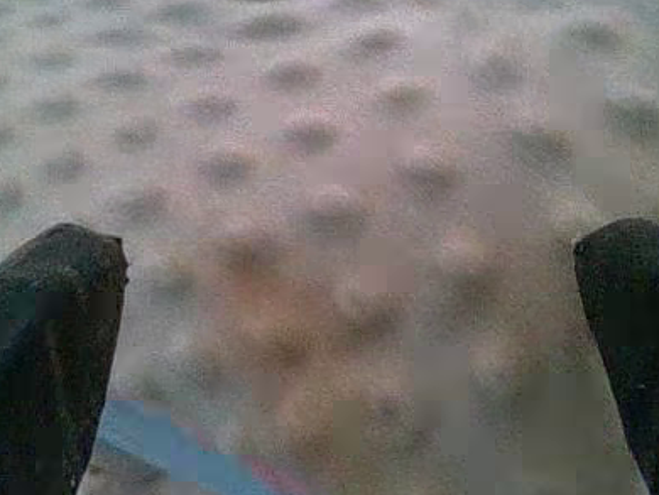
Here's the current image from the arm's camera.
Distance of the point at <321, 178> from the lens (centimetres)? Answer in a sentence.

Seen from the camera, the point at <321, 178> lies at a depth of 12.0 cm.

Distance of the point at <66, 472> from the lens (centimetres)? Answer in a sentence.

Seen from the camera, the point at <66, 472> lies at a depth of 8.3 cm.

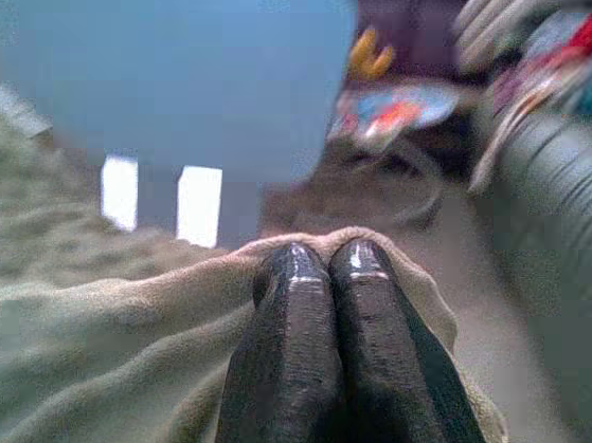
Distance of the point at <560, 391> from the lens (centimetres)? Answer in a sentence.

Seen from the camera, the point at <560, 391> lies at a depth of 76.3 cm.

Distance of the point at <483, 414> from the lens (centimetres)? Answer in a sentence.

Seen from the camera, the point at <483, 414> lies at a depth of 10.4 cm.

